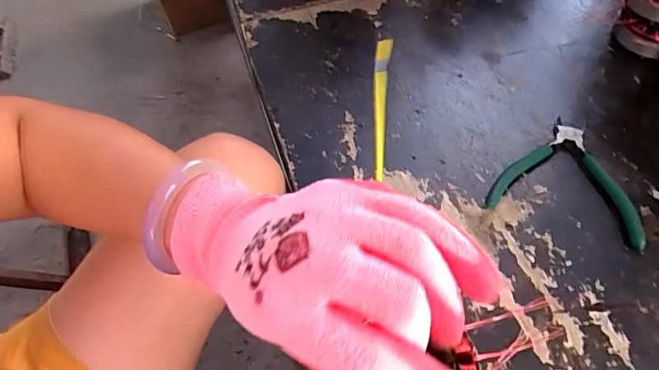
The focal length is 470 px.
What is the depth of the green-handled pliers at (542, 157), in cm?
45.6
